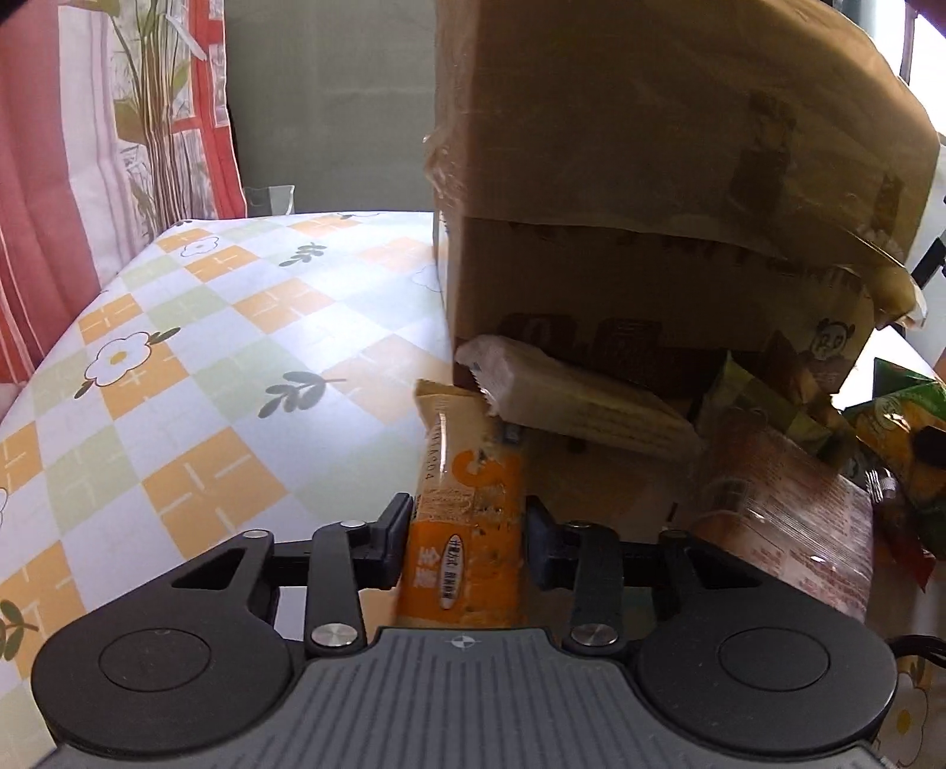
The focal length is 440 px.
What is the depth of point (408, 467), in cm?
18.6
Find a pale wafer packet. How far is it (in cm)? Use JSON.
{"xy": [580, 403], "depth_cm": 14.5}
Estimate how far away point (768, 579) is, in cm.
6.6
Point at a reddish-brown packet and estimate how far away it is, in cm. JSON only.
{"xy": [787, 521], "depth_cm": 12.1}
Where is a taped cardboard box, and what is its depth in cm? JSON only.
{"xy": [680, 196], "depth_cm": 14.2}
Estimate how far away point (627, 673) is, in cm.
5.1
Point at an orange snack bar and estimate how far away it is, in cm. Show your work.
Position in the image: (467, 521)
Endpoints: (415, 503), (524, 513)
Apparent size = √((524 - 415)² + (513 - 503)²) = 109 px
Real size ≈ 3.2 cm
Distance from the camera = focal length × real size / apparent size = 440 × 3.2 / 109 = 12.9 cm
